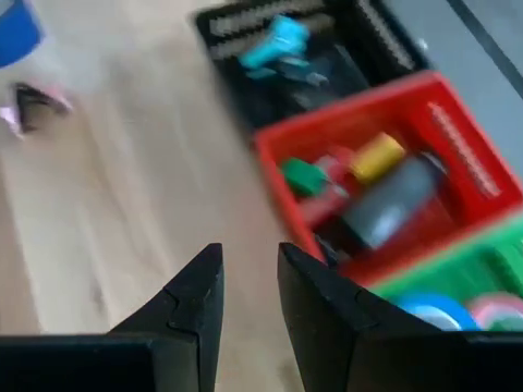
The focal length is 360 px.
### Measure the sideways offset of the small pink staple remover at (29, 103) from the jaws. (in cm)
16.5 to the left

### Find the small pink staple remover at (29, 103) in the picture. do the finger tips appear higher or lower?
lower

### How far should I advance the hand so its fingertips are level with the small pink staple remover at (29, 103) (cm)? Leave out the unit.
19.6

